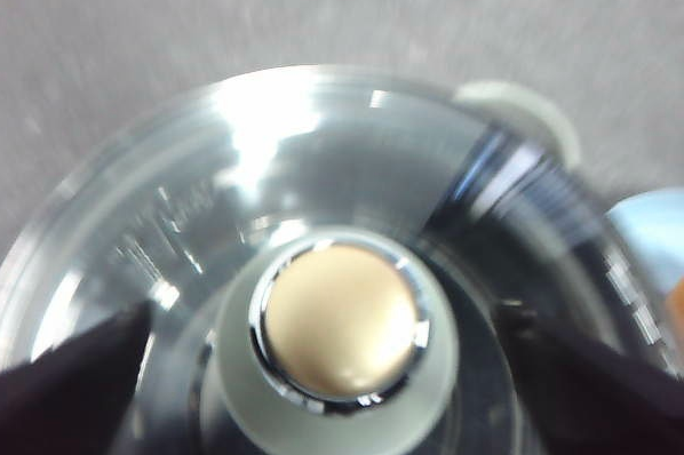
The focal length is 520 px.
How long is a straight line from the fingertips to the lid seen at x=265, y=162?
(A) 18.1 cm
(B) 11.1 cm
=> B
